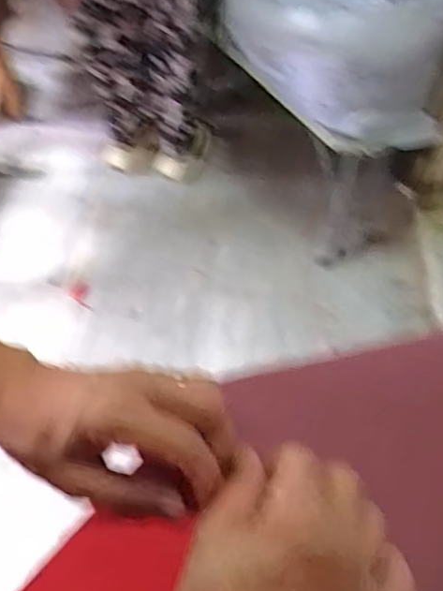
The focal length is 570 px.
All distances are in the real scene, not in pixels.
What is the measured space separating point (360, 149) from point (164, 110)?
616 millimetres

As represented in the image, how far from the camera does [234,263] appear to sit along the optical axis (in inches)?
59.80

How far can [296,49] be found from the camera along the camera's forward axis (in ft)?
3.889

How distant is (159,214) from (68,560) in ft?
4.492

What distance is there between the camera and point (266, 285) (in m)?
1.508

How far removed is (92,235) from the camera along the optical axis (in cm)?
160.6

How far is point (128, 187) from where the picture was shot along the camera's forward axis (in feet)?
5.561

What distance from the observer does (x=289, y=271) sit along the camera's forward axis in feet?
5.027

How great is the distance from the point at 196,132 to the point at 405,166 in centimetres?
62.7

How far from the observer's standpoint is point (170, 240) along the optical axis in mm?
1560

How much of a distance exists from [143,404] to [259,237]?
1.306 meters

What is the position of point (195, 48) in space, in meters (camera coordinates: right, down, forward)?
(-0.067, -0.629, 1.424)

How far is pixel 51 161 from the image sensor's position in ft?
6.131

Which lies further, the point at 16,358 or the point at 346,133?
the point at 346,133

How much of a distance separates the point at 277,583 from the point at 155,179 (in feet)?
5.109

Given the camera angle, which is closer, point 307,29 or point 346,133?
point 307,29

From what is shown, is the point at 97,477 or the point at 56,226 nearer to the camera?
the point at 97,477

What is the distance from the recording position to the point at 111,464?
312 mm

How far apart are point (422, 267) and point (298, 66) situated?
2.094 feet

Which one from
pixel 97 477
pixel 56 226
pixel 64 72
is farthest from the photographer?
pixel 64 72

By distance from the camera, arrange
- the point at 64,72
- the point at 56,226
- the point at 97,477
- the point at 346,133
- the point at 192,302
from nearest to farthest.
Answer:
the point at 97,477, the point at 346,133, the point at 192,302, the point at 56,226, the point at 64,72

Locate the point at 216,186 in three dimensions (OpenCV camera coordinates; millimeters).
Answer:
(-14, -327, 1690)

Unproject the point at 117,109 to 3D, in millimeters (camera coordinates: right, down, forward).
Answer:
(-304, -546, 1653)
